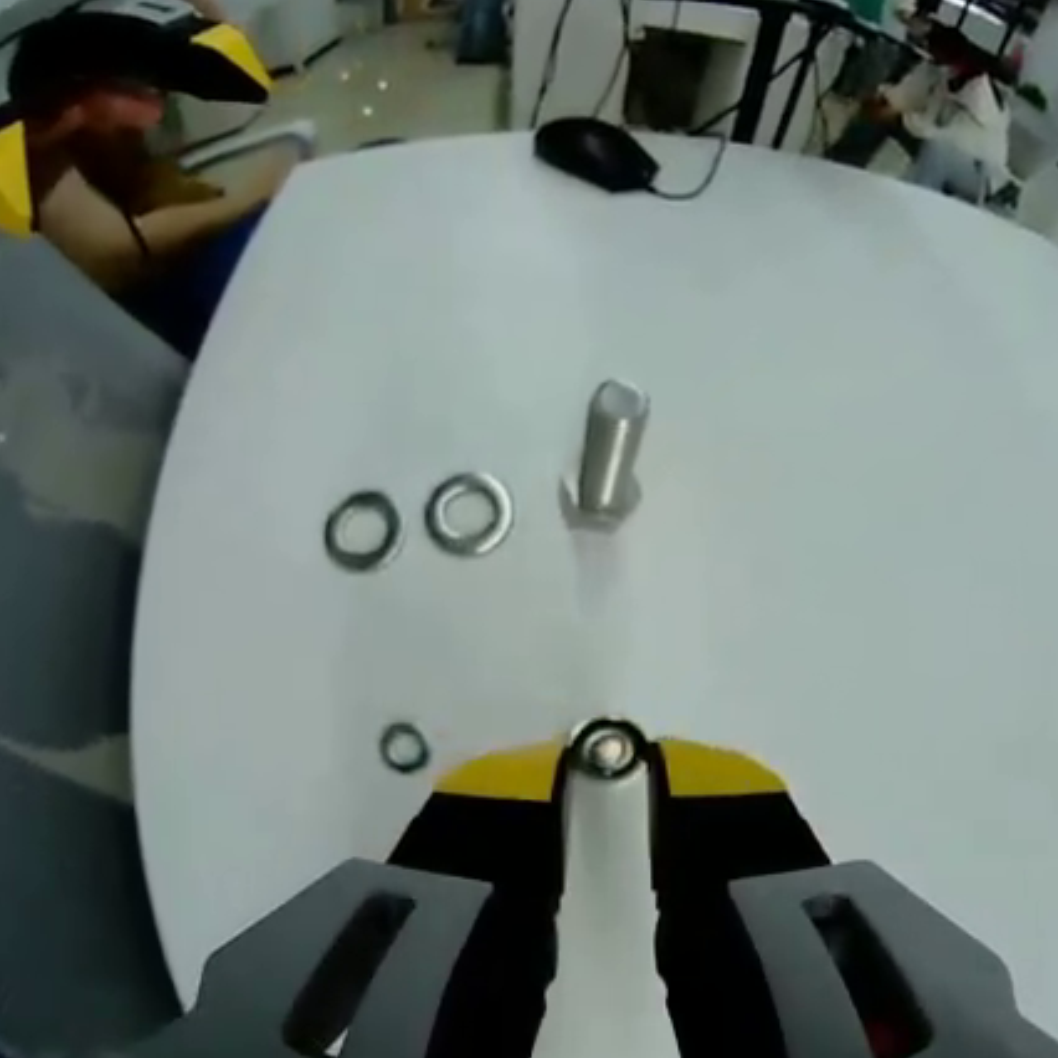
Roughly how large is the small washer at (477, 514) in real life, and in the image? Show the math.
Real size ≈ 3.6 cm
Opposite edges: (425, 514), (512, 514)
Size in pixels = 512 - 425 = 87 px
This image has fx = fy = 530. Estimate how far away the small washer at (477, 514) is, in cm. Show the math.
Depth = focal length · real size / size in pixels = 530 · 3.6 / 87 = 21.9 cm
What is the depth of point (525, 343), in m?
0.259
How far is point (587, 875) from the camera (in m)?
0.154
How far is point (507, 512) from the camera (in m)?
0.215
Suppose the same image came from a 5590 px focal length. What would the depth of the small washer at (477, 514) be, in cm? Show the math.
Depth = focal length · real size / size in pixels = 5590 · 3.6 / 87 = 231.3 cm
